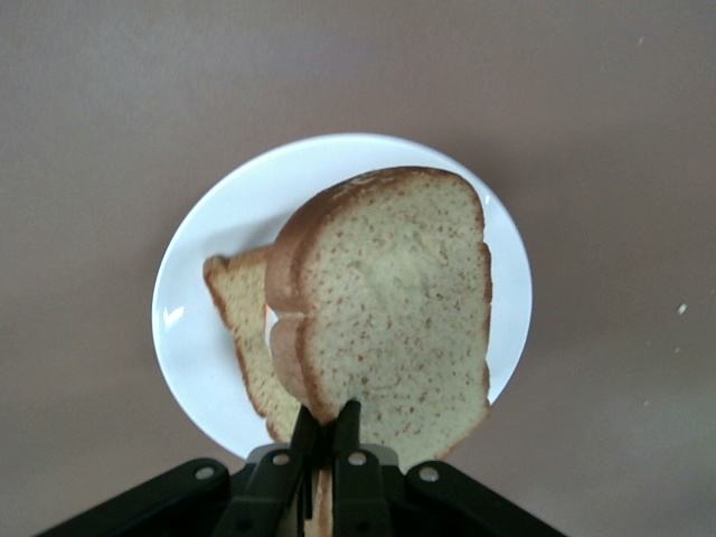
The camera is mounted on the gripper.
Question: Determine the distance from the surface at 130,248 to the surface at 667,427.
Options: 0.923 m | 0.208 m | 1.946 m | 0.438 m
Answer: 0.438 m

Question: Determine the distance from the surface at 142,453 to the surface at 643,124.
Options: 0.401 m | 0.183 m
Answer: 0.401 m

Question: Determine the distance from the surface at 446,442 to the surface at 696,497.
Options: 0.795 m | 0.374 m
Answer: 0.374 m

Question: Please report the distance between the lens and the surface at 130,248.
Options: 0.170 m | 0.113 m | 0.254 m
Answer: 0.254 m

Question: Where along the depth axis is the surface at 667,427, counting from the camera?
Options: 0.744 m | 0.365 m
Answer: 0.365 m

